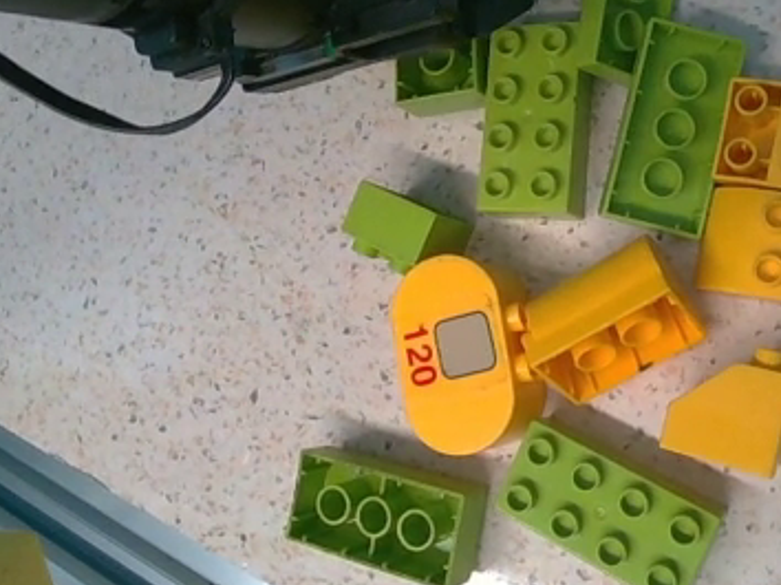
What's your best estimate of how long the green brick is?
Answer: Tip to tip, the green brick measures about 6.3 cm.
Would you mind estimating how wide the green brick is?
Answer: Measured across, the green brick comes to 3.2 cm.
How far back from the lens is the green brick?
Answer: The camera is separated from the green brick by 26.0 cm.
